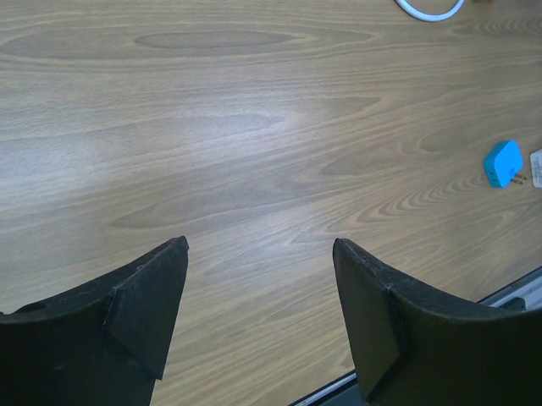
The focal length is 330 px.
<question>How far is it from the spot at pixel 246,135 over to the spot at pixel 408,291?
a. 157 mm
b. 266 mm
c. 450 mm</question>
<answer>b</answer>
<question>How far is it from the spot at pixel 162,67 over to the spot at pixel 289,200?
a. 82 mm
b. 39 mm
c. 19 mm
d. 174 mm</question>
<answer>d</answer>
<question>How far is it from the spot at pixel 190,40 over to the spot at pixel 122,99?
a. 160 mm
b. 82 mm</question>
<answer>b</answer>
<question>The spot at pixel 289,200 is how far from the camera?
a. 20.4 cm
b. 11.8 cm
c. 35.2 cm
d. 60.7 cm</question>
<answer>c</answer>
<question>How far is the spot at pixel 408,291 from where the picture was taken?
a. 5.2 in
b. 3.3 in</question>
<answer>b</answer>
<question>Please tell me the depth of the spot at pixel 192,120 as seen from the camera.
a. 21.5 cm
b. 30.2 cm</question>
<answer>b</answer>
